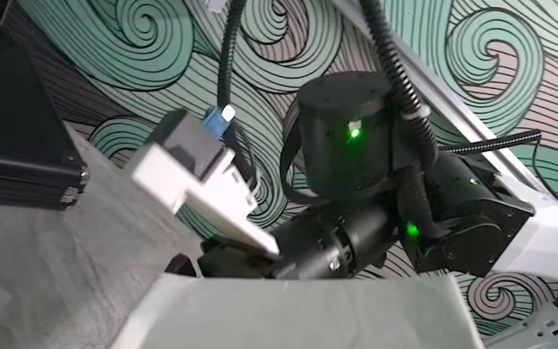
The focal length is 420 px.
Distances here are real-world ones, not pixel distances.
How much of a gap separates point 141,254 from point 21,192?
0.16m

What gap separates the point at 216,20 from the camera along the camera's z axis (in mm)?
682

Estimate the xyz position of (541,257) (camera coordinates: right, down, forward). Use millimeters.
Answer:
(193, 58, 300)

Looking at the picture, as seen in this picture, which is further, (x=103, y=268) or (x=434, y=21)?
(x=434, y=21)

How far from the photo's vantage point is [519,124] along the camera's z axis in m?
0.63

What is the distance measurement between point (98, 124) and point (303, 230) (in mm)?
591

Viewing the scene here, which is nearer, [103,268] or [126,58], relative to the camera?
[103,268]

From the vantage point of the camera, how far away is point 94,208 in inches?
23.11

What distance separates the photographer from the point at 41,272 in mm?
458

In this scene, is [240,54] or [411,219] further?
[240,54]

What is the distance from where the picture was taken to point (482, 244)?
276mm

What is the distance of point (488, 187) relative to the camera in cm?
30.1

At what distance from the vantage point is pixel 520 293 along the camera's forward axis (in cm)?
68.9

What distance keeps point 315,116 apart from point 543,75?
0.50 meters

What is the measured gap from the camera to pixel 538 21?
59.5cm

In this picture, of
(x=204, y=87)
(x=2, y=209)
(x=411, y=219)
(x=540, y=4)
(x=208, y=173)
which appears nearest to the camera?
(x=208, y=173)

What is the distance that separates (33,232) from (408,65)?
52.7 cm

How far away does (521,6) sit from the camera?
0.60 m

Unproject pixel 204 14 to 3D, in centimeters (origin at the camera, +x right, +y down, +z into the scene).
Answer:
(-11.2, -22.2, 68.4)

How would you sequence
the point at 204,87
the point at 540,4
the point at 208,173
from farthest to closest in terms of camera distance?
the point at 204,87, the point at 540,4, the point at 208,173

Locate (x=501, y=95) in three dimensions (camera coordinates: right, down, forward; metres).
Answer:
(0.324, -0.103, 0.624)

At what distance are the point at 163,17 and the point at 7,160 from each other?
0.33m

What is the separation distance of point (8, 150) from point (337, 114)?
39.1cm
